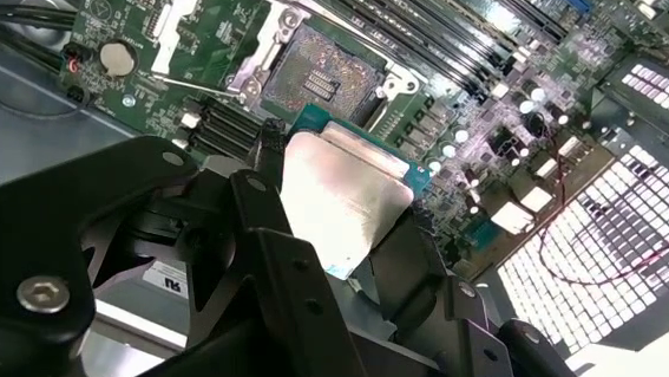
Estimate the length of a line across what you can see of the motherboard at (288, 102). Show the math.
True size ≈ 31.4 cm
Endpoints: (92, 102), (590, 102)
Size in the image = 590 - 92 = 498 px
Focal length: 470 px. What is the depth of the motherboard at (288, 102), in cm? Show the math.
Distance from the camera = focal length * true size / size in the image = 470 * 31.4 / 498 = 29.6 cm
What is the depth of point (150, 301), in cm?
21.6
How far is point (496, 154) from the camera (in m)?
0.306
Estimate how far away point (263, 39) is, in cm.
26.9
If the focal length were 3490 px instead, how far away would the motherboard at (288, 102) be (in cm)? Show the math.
Distance from the camera = focal length * true size / size in the image = 3490 * 31.4 / 498 = 220.1 cm
